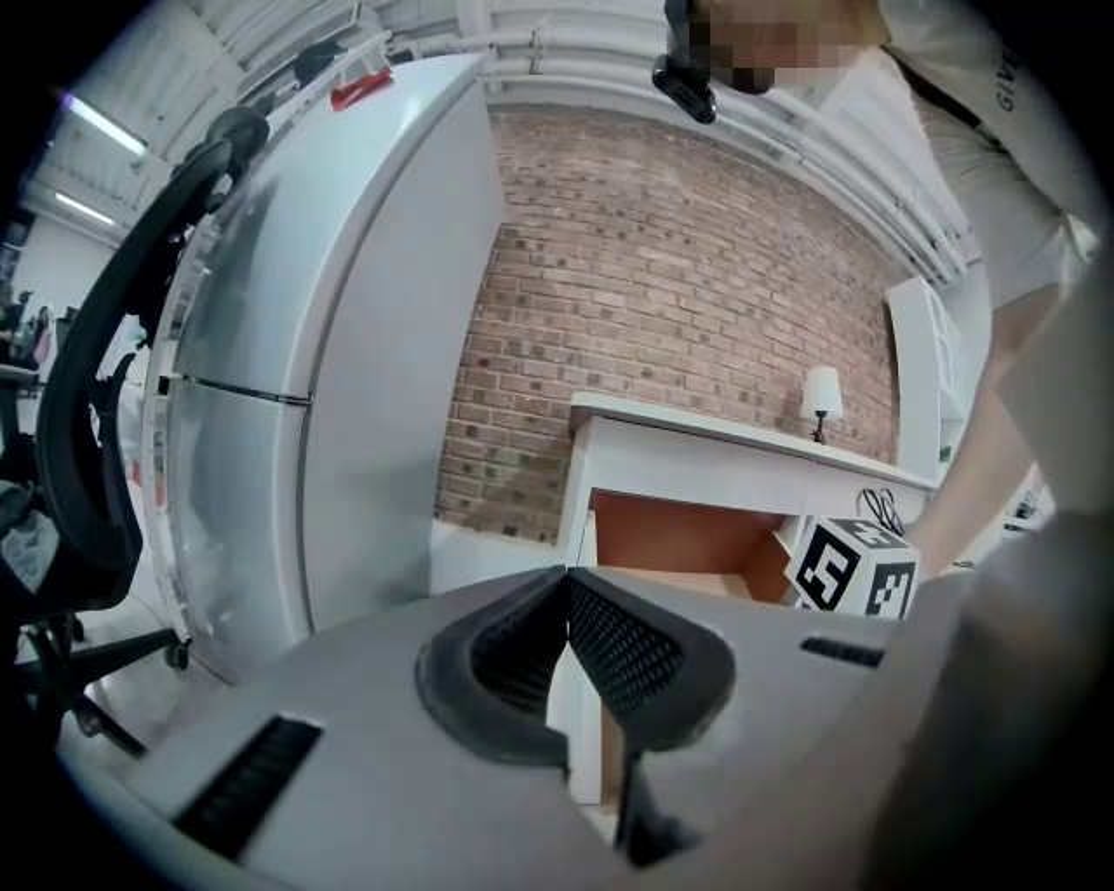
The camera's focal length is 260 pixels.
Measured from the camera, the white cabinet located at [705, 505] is 29.0 cm away.
